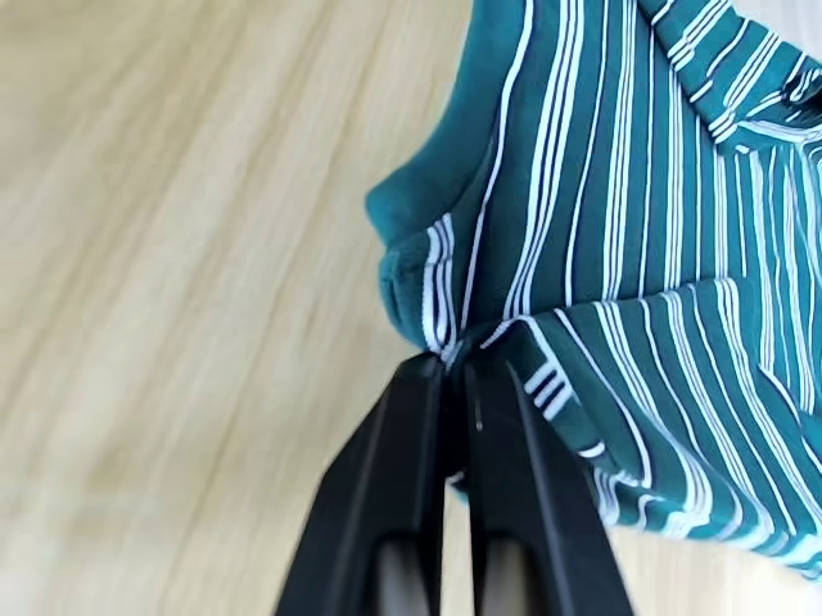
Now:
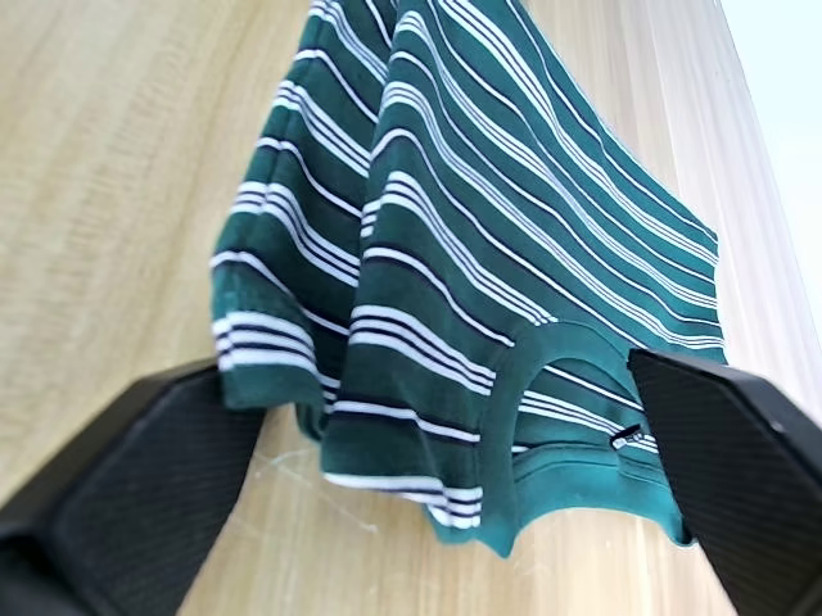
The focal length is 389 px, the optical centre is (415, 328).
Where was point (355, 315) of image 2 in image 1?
moved
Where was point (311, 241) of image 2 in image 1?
moved
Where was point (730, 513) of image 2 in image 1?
on the gripper
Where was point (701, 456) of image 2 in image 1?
on the gripper
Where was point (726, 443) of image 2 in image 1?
on the gripper
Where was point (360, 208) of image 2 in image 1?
moved
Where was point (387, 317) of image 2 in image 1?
moved
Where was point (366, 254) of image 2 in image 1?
moved
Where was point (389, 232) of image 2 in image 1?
moved
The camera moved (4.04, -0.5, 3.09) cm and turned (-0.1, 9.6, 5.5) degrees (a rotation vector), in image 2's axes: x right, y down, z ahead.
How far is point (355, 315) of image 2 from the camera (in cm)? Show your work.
Match in image 1: it moved, so can't triangulate
Estimated depth ≈ 10.8 cm
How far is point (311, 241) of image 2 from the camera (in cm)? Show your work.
Match in image 1: it moved, so can't triangulate
Estimated depth ≈ 11.0 cm
